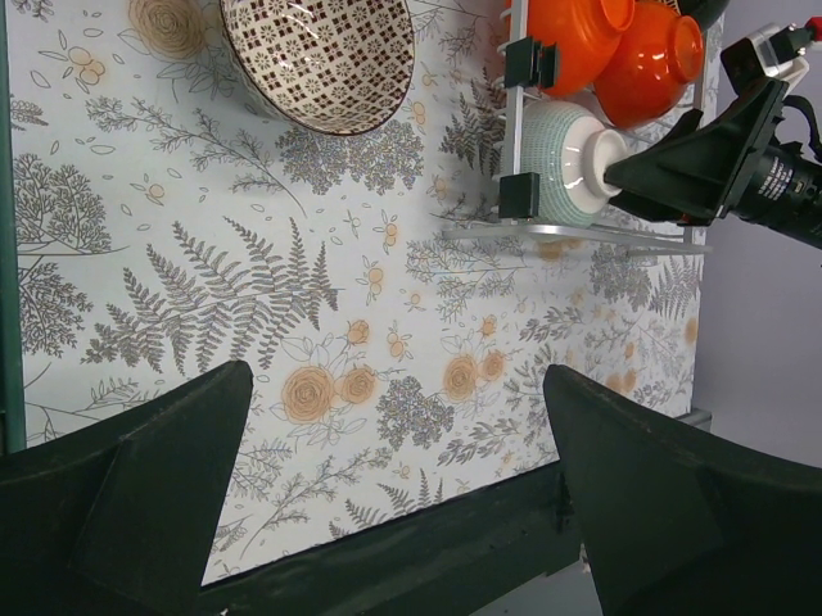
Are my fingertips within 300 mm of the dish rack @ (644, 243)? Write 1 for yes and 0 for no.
0
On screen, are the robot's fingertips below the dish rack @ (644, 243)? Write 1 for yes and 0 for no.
1
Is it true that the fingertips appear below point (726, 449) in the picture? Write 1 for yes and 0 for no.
0
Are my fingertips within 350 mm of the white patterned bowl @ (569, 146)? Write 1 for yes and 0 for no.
1
